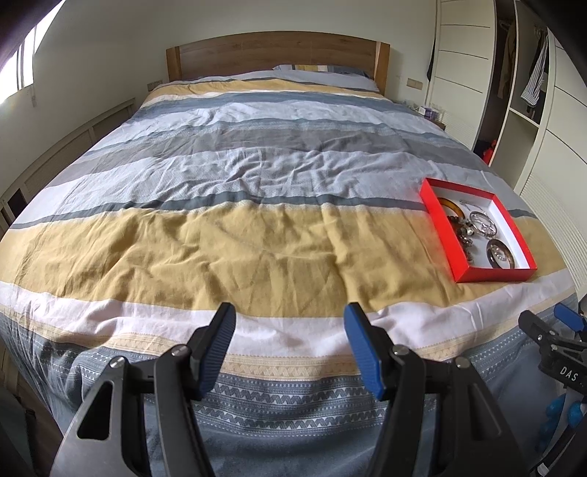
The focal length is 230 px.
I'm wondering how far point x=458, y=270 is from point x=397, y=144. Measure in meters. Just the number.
0.410
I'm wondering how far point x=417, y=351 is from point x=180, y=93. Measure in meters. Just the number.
1.649
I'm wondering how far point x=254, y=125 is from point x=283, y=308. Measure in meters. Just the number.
0.573
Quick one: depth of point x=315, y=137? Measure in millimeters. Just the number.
525
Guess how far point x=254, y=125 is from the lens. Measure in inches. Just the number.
23.3
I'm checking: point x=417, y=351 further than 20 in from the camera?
no
